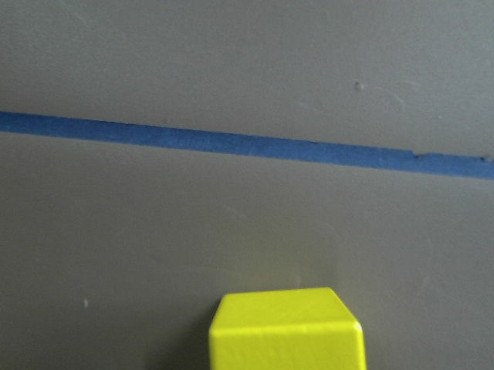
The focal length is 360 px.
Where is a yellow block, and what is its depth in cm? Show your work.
Location: (301, 329)
Edges: (210, 328), (360, 328)
Size in pixels = 360 − 210 = 150 px
Actual size ≈ 4.8 cm
Depth = focal length × actual size ÷ size in pixels = 360 × 4.8 ÷ 150 = 11.5 cm
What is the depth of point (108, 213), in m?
0.169
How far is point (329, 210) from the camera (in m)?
0.165
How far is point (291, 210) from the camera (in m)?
0.166
